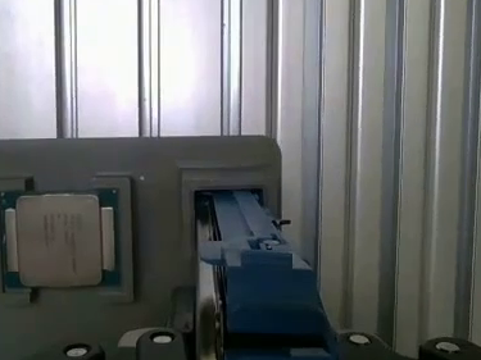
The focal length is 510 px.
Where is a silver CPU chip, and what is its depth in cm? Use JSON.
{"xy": [55, 224], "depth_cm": 22.2}
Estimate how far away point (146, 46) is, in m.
0.240
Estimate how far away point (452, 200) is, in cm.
25.3
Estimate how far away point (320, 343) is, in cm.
10.7
